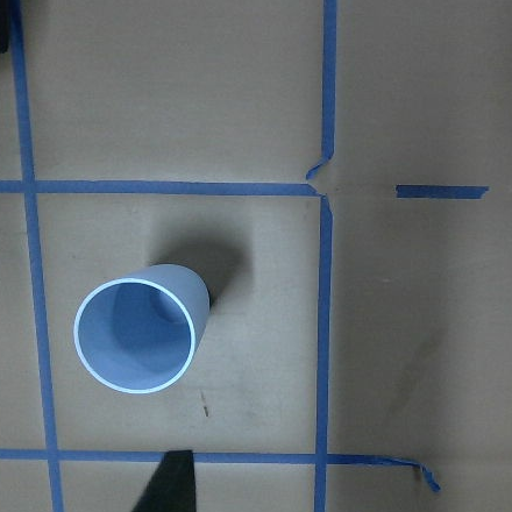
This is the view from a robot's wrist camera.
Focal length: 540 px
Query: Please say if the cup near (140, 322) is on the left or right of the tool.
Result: Left, as far as I can tell.
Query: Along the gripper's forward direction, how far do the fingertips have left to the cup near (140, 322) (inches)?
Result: Estimated 10.7 in.
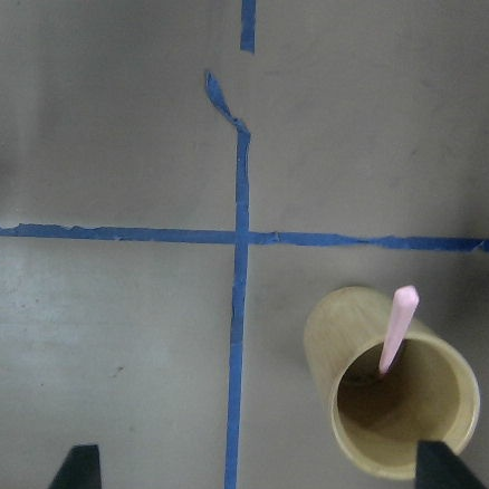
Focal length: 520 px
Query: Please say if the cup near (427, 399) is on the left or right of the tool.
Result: Right, as far as I can tell.
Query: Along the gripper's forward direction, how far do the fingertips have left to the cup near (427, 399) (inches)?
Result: Estimated 6.2 in.
